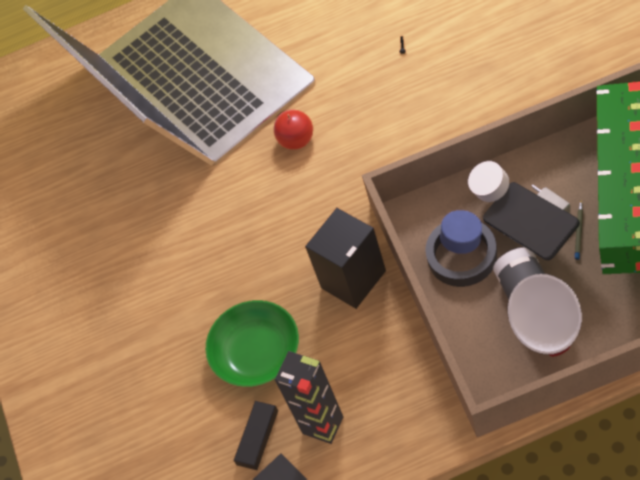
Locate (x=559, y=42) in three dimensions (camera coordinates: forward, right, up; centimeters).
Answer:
(201.7, 36.5, 30.1)

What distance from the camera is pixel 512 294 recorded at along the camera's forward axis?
5.626 feet

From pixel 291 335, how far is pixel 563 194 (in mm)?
435

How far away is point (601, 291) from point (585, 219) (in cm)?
11.6

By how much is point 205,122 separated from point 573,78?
1.851ft

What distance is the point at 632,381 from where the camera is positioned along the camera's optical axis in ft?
5.637

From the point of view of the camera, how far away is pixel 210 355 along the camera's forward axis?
5.991 ft

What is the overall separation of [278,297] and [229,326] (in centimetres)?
8.2

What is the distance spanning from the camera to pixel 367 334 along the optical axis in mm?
1824

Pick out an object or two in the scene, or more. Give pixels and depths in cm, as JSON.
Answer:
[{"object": "cylinder", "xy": [460, 231], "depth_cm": 181.1}]

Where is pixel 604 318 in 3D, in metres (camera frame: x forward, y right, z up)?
(1.768, 0.380, -0.105)

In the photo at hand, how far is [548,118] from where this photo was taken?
189.6 cm

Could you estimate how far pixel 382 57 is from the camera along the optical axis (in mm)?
2066

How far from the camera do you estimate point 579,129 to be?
1927 millimetres

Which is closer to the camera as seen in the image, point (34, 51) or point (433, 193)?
point (433, 193)

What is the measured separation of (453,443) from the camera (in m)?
1.720

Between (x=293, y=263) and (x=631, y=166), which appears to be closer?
(x=631, y=166)
